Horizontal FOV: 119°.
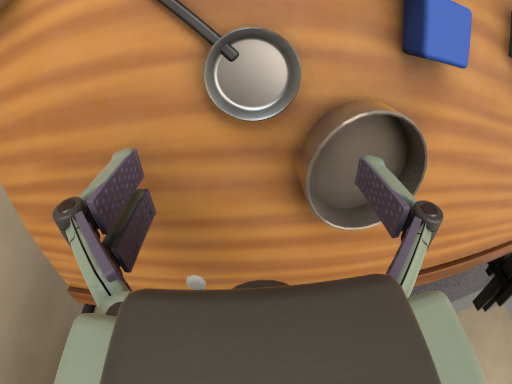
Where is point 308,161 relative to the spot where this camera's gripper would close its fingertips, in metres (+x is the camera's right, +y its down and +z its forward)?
(0.035, -0.010, 0.017)

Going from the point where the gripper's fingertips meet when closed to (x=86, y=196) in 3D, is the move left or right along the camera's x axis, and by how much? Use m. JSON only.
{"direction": "left", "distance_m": 0.067}

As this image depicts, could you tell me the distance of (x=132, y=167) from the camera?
11.3 cm

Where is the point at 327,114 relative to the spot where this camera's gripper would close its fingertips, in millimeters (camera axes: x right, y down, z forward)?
(49, -42, 19)

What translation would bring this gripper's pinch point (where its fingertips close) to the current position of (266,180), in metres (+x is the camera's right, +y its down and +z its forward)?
(0.010, 0.001, 0.053)

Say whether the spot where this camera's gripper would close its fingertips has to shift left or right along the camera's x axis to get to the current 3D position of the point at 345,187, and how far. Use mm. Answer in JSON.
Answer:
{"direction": "right", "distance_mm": 74}

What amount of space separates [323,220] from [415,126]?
93 mm

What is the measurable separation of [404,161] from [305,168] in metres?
0.094

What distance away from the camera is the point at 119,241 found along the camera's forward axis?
98 mm

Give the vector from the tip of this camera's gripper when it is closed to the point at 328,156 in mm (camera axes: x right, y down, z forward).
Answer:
(55, -17, 40)

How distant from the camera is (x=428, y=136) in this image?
16.7 cm

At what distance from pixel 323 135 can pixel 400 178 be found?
0.307 feet

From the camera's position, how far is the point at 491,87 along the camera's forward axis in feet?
0.448

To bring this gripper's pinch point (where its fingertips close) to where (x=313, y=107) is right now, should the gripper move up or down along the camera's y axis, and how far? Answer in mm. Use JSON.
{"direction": "up", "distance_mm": 47}

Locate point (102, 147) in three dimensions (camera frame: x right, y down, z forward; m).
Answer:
(-0.117, -0.034, 0.161)

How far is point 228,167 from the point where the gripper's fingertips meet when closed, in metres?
0.049

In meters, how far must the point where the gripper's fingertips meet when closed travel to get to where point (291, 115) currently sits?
0.055

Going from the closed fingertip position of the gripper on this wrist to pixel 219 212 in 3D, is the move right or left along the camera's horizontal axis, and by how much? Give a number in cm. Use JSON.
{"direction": "left", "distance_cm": 2.8}

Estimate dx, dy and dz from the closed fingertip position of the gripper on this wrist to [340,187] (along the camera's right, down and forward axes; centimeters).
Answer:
(7.0, 0.6, 5.6)

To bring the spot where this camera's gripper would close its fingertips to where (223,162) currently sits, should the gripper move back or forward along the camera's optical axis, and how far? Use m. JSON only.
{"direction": "forward", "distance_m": 0.042}
